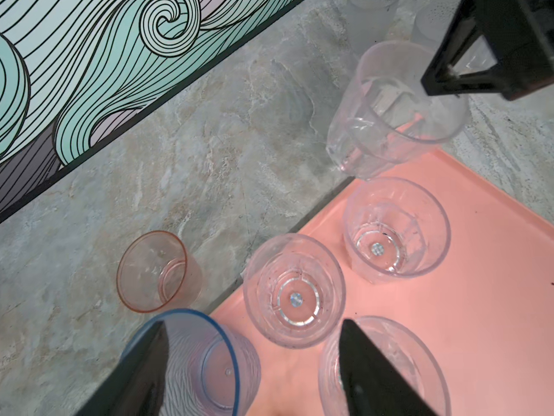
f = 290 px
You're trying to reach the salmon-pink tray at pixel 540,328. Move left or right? In this image, the salmon-pink tray at pixel 540,328 sits on the gripper's right.
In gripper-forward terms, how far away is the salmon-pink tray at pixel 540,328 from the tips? Only counting the approach direction, the salmon-pink tray at pixel 540,328 is forward of the fingertip plane by 10.9 cm.
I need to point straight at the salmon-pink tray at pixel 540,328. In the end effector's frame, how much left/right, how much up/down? The sideways and vertical offset from the gripper's axis to the salmon-pink tray at pixel 540,328 is 26.8 cm to the right and 15.4 cm down.
